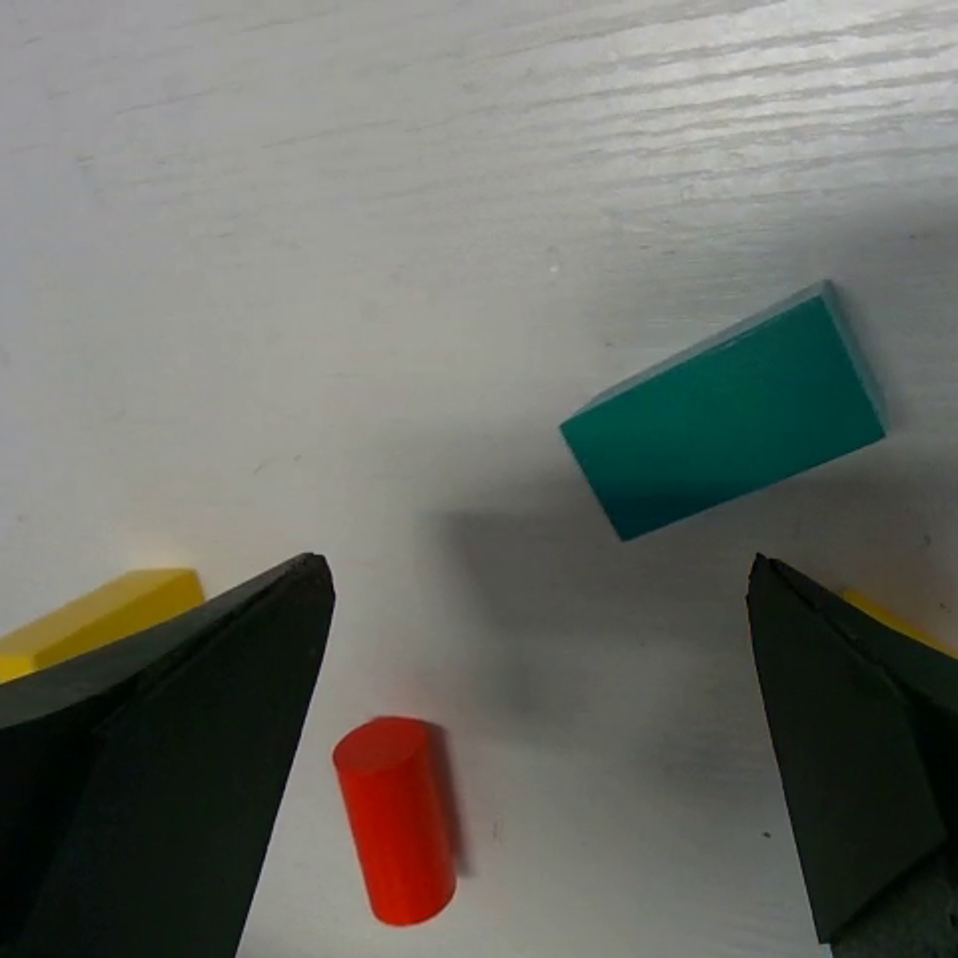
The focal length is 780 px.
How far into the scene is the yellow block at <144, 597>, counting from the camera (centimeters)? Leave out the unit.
20.5

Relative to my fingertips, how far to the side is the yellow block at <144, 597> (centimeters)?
left 10.7

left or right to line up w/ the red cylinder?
left

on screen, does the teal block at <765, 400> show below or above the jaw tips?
above

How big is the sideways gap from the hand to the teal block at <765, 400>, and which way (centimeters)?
right 3.7

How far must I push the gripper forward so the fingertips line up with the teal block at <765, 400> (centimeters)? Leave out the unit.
0.9

